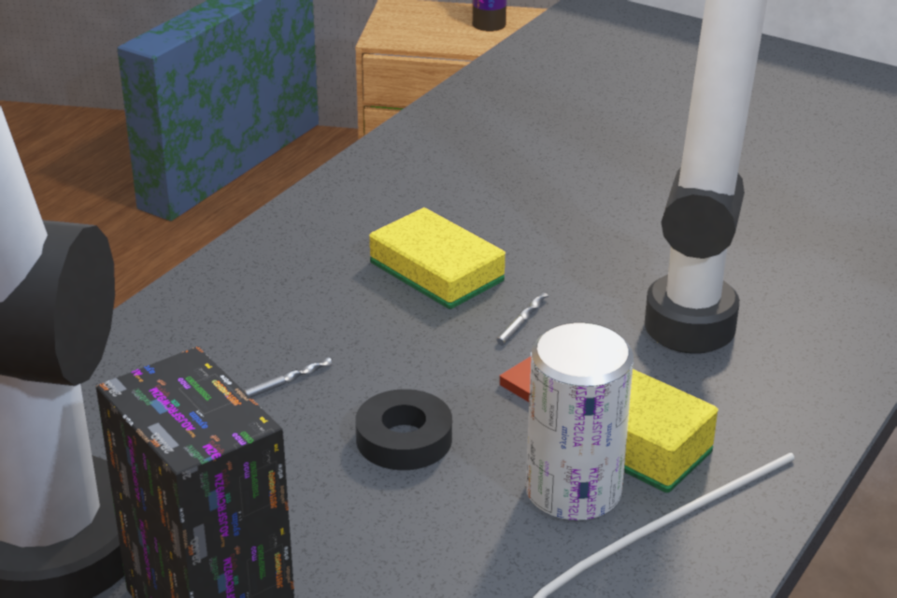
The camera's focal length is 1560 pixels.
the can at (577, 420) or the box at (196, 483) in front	the box
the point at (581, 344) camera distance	101 centimeters
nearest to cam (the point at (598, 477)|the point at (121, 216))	the point at (598, 477)
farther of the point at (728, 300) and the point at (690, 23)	the point at (690, 23)
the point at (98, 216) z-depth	318 centimeters
